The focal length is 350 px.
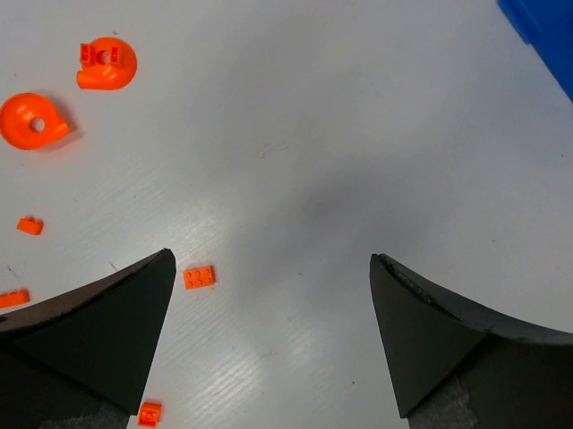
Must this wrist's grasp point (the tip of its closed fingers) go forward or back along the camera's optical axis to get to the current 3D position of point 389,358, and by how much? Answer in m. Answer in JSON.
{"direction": "back", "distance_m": 0.026}

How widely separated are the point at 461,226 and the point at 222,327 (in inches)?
9.33

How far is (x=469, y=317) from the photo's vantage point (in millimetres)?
80

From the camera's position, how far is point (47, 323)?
0.073 metres

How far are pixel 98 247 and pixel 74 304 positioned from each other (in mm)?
243

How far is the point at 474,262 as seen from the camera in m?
0.324

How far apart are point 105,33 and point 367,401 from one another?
40.5 cm

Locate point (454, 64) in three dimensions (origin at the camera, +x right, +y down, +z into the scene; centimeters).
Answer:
(15.8, -14.3, 32.5)

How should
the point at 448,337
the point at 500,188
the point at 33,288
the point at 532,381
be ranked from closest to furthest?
the point at 532,381
the point at 448,337
the point at 33,288
the point at 500,188

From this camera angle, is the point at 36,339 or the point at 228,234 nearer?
the point at 36,339

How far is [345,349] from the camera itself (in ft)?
1.035

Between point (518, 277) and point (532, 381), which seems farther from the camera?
point (518, 277)

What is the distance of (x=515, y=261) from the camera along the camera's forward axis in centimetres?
32.6

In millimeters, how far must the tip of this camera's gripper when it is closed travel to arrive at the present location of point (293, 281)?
170

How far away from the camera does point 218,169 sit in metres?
0.311

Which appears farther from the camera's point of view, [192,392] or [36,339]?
[192,392]

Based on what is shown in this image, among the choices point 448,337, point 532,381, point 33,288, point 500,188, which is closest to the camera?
point 532,381

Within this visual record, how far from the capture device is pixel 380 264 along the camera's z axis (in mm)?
135

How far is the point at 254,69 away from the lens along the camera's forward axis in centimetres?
31.4

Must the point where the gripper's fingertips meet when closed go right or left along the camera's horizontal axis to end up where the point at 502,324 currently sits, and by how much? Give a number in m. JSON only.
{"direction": "right", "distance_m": 0.053}

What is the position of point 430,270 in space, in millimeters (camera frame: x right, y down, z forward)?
(133, 49, 321)

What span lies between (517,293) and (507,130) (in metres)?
0.155

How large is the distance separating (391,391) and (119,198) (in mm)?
299

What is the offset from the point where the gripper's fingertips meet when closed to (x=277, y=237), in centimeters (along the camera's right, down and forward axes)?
(-0.1, 0.1, 16.4)

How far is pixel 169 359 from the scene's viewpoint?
306 millimetres

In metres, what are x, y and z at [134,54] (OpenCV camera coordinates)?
(-0.133, -0.144, 0.307)

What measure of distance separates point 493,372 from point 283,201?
10.18 inches
